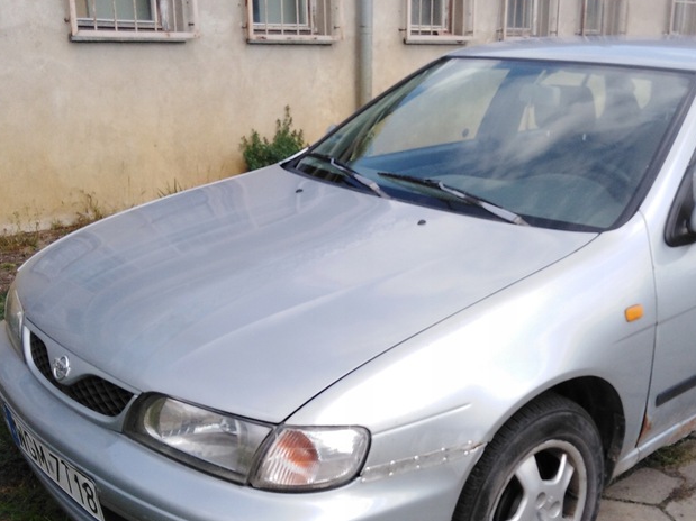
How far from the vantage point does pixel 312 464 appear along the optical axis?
1.90m

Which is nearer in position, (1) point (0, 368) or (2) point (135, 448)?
(2) point (135, 448)

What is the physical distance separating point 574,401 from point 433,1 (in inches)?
280

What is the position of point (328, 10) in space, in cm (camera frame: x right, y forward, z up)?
(-16, 789, 218)

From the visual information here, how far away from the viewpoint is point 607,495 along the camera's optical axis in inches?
119

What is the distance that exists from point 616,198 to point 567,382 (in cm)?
61

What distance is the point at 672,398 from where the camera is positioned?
268 centimetres

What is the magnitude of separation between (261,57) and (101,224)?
4.47 meters

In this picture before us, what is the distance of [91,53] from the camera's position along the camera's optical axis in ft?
21.1

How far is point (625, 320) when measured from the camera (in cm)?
240

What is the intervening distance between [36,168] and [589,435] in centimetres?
499

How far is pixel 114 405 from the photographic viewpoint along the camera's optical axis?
2190mm

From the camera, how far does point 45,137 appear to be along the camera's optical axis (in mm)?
6338

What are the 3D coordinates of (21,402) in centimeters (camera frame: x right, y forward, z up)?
(-89, 245, -39)

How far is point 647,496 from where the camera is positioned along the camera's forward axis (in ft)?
9.87

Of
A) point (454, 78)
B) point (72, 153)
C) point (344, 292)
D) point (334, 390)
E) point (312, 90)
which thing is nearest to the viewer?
point (334, 390)

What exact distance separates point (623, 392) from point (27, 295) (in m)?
1.80

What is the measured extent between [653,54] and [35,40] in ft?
14.6

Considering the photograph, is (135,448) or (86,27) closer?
(135,448)

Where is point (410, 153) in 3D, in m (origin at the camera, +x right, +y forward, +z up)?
(0.23, 3.22, 0.39)

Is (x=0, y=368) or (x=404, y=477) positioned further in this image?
(x=0, y=368)

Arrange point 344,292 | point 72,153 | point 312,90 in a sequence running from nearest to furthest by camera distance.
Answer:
point 344,292
point 72,153
point 312,90

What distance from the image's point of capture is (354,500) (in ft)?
6.22
